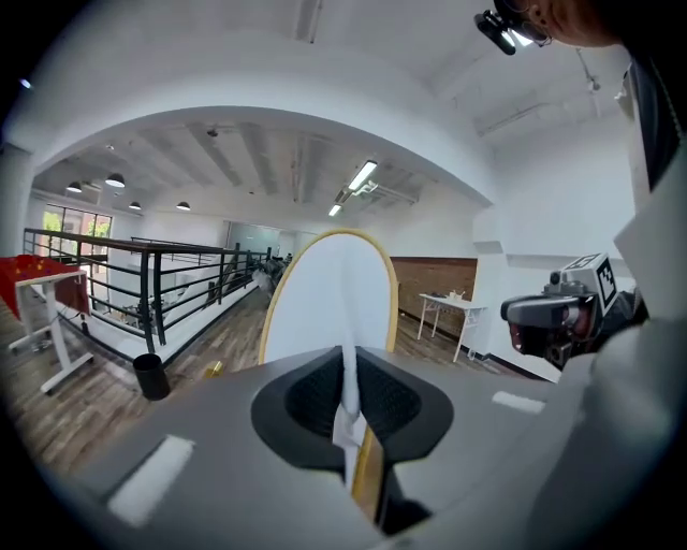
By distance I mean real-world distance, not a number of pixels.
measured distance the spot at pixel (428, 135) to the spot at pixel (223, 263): 3.25 m
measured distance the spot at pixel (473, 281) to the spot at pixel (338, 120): 2.81 m
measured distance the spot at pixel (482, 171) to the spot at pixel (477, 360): 2.54 m
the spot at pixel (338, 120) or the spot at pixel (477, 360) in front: the spot at pixel (338, 120)
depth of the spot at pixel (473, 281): 2.21 m
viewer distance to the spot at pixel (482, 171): 1.54 m
